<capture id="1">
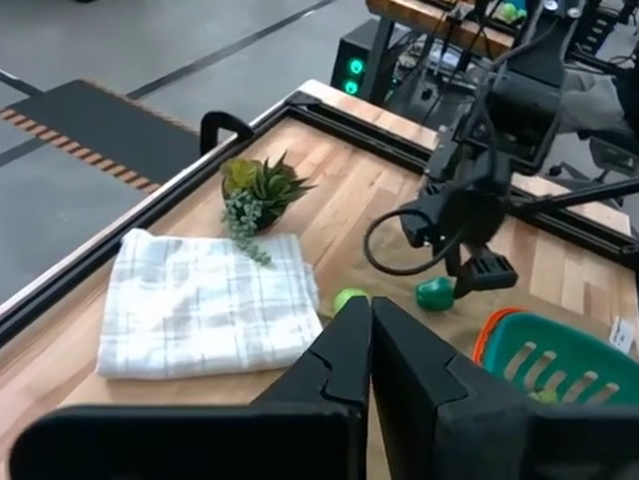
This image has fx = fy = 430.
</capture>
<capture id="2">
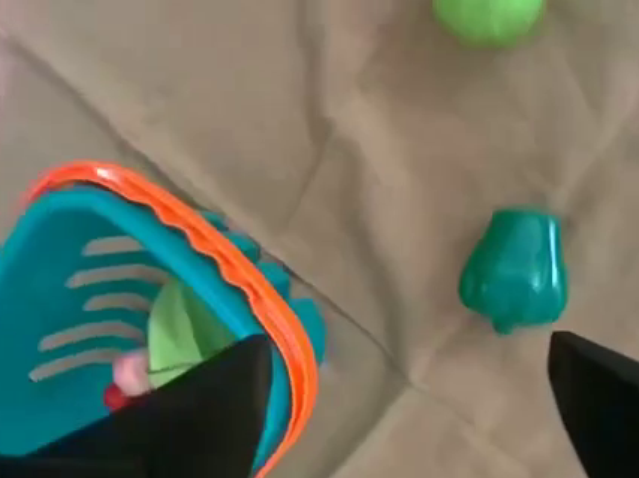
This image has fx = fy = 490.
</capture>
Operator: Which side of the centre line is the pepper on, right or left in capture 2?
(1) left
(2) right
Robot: (2) right
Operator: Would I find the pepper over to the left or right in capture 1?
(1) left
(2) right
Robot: (2) right
